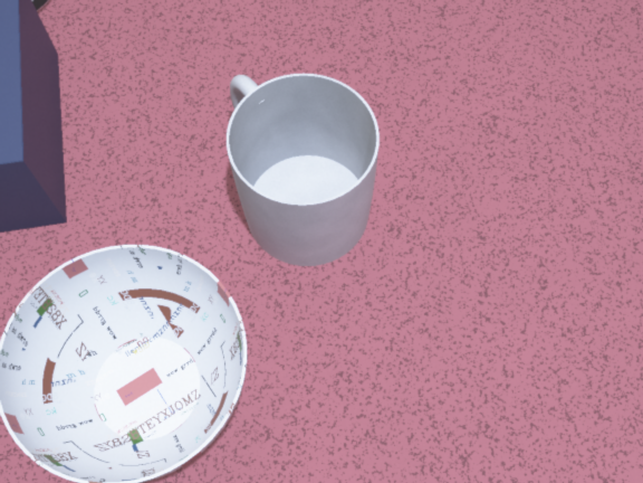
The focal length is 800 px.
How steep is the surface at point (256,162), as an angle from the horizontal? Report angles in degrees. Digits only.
88
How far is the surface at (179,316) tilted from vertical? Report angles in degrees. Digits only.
38
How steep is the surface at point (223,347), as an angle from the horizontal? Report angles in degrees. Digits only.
58
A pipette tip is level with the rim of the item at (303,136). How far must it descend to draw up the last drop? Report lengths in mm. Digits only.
85
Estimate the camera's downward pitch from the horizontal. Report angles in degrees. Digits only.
65
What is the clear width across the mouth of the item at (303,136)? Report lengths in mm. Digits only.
81
